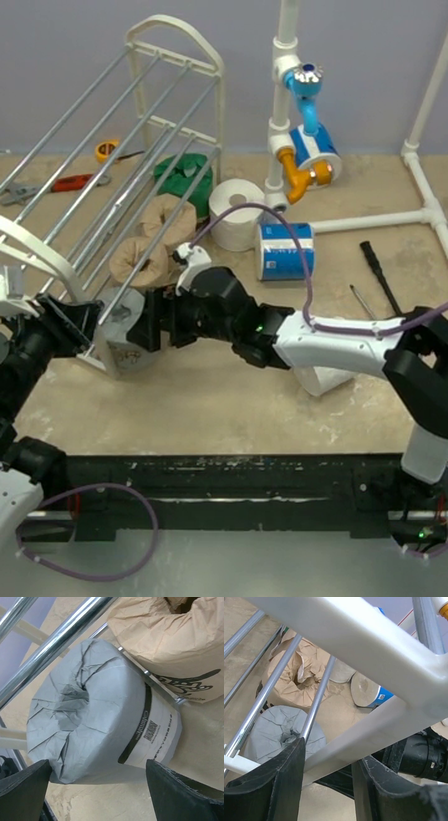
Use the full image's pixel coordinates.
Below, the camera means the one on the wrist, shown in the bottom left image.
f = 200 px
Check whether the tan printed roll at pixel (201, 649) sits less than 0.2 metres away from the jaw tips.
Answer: yes
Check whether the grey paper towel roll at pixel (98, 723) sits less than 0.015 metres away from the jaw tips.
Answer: no
